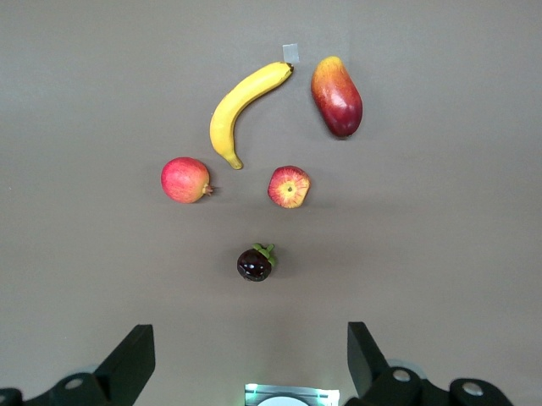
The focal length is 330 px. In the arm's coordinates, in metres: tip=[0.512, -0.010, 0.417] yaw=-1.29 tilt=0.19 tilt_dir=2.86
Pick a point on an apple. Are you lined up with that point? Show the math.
Apple: at (289, 187)
Spot straight below the gripper: (290, 189)
Gap right in the picture: about -0.002 m
Gap up in the picture: about 0.003 m
Picture right, in the arm's axes = (cos(yaw), sin(yaw)) = (cos(-1.29), sin(-1.29)) = (0.277, -0.961)
Picture up, in the arm's axes = (-sin(yaw), cos(yaw)) = (0.961, 0.277)
Move = gap right * picture right + gap up * picture up = -0.002 * (0.277, -0.961) + 0.003 * (0.961, 0.277) = (0.002, 0.003) m
New position = tip + move = (0.512, -0.010) + (0.002, 0.003) = (0.514, -0.007) m
Distance to move = sqrt(0.002^2 + 0.003^2) = 0.004 m
Lined up (within 0.02 m)? 0.004 < 0.02, so yes
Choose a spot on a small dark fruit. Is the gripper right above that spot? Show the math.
Small dark fruit: at (254, 264)
Spot straight below the gripper: (290, 189)
Gap right in the picture: about -0.064 m
Gap up in the picture: about -0.134 m
Picture right, in the arm's axes = (cos(yaw), sin(yaw)) = (cos(-1.29), sin(-1.29)) = (0.277, -0.961)
Picture up, in the arm's axes = (-sin(yaw), cos(yaw)) = (0.961, 0.277)
Move = gap right * picture right + gap up * picture up = -0.064 * (0.277, -0.961) + (-0.134) * (0.961, 0.277) = (-0.147, 0.024) m
New position = tip + move = (0.512, -0.010) + (-0.147, 0.024) = (0.365, 0.014) m
Distance to move = sqrt((-0.147)^2 + 0.024^2) = 0.149 m
Lined up (within 0.02 m)? 0.149 >= 0.02, so no
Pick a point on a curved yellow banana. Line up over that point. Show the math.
Curved yellow banana: at (228, 110)
Spot straight below the gripper: (290, 189)
Gap right in the picture: about -0.099 m
Gap up in the picture: about 0.121 m
Picture right, in the arm's axes = (cos(yaw), sin(yaw)) = (cos(-1.29), sin(-1.29)) = (0.277, -0.961)
Picture up, in the arm's axes = (-sin(yaw), cos(yaw)) = (0.961, 0.277)
Move = gap right * picture right + gap up * picture up = -0.099 * (0.277, -0.961) + 0.121 * (0.961, 0.277) = (0.089, 0.129) m
New position = tip + move = (0.512, -0.010) + (0.089, 0.129) = (0.601, 0.119) m
Distance to move = sqrt(0.089^2 + 0.129^2) = 0.157 m
Lined up already (within 0.02 m)? 0.157 >= 0.02, so no
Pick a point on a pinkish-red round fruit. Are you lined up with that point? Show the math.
Pinkish-red round fruit: at (185, 178)
Spot straight below the gripper: (290, 189)
Gap right in the picture: about -0.166 m
Gap up in the picture: about 0.017 m
Picture right, in the arm's axes = (cos(yaw), sin(yaw)) = (cos(-1.29), sin(-1.29)) = (0.277, -0.961)
Picture up, in the arm's axes = (-sin(yaw), cos(yaw)) = (0.961, 0.277)
Move = gap right * picture right + gap up * picture up = -0.166 * (0.277, -0.961) + 0.017 * (0.961, 0.277) = (-0.030, 0.164) m
New position = tip + move = (0.512, -0.010) + (-0.030, 0.164) = (0.482, 0.154) m
Distance to move = sqrt((-0.030)^2 + 0.164^2) = 0.167 m
Lined up (within 0.02 m)? 0.167 >= 0.02, so no
